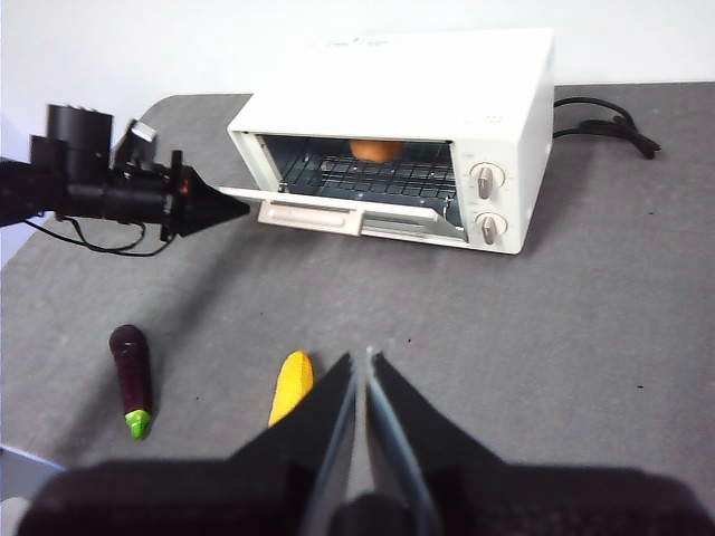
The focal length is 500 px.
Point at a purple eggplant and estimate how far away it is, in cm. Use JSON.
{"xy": [131, 379], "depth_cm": 63.9}
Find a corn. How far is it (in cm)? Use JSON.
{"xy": [292, 385], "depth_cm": 57.1}
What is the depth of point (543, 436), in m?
0.51
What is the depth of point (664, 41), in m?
0.75
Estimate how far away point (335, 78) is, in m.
0.64
